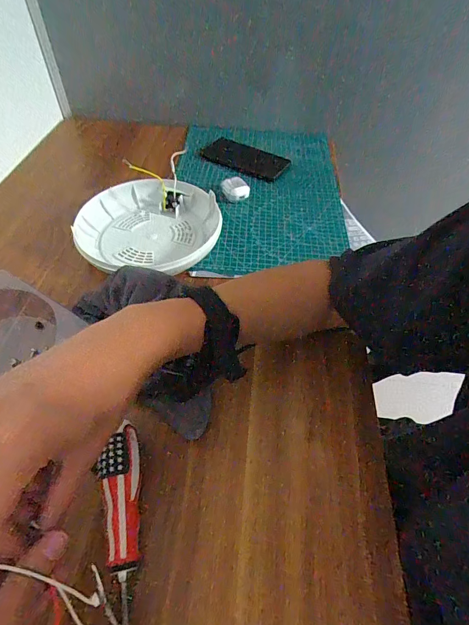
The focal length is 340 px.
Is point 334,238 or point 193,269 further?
point 334,238

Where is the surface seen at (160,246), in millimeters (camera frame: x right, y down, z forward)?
(-108, -95, 500)

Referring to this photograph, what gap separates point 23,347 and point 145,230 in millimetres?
234

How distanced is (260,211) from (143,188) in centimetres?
19.3

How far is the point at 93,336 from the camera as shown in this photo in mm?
232

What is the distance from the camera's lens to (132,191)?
0.551 metres

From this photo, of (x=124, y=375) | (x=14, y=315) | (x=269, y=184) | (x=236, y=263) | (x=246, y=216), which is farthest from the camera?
(x=269, y=184)

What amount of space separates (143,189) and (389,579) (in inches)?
22.38

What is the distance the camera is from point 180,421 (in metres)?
0.335

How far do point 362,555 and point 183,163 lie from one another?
0.625 meters

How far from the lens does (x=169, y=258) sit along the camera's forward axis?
48.1 centimetres

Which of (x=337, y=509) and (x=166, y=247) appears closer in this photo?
(x=337, y=509)

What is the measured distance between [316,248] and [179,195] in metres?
0.233

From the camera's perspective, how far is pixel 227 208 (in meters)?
0.563

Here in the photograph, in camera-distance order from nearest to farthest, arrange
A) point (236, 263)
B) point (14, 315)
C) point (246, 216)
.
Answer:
point (14, 315) < point (236, 263) < point (246, 216)

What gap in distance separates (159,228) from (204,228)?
0.068m

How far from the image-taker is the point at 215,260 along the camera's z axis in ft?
1.608

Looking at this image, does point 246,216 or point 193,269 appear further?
point 246,216

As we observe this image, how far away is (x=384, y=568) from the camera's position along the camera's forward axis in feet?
0.935

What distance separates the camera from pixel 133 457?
298 millimetres

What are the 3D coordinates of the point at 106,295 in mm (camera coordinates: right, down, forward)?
(-146, -19, 392)

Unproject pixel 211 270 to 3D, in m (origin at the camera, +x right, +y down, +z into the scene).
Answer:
(-0.032, -0.059, 0.479)

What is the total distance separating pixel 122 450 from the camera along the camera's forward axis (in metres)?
0.294
